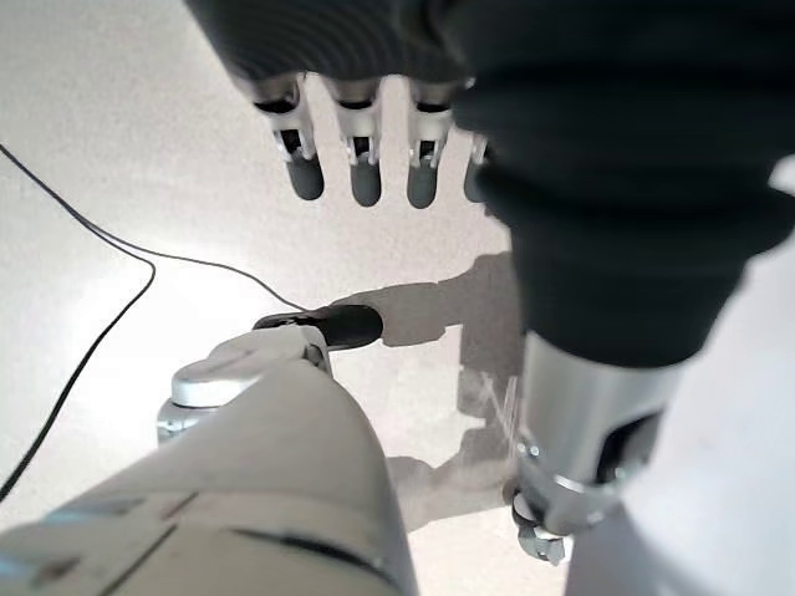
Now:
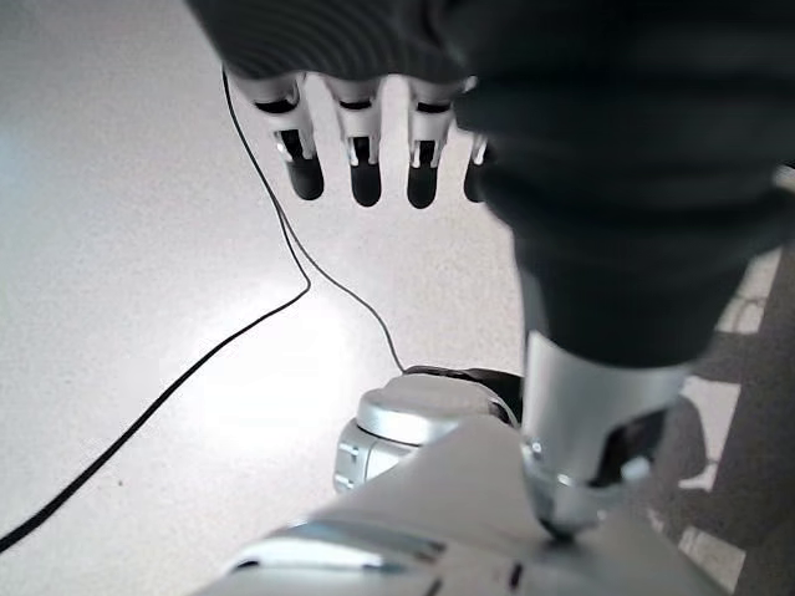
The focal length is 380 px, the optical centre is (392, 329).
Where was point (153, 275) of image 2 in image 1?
out of view
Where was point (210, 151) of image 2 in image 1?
out of view
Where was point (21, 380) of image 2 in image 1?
out of view
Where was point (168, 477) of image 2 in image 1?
[33, 501]
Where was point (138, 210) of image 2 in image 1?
out of view
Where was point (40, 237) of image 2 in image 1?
out of view
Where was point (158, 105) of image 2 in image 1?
out of view
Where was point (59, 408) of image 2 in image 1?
out of view
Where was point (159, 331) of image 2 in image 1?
out of view
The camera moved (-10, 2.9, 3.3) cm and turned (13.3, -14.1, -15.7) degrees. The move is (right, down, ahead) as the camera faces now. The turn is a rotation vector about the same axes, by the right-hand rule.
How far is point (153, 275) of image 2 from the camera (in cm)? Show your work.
In image 1: out of view, so can't triangulate
Estimated depth: about 64.4 cm
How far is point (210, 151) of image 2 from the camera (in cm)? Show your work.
In image 1: out of view, so can't triangulate
Estimated depth: about 69.2 cm
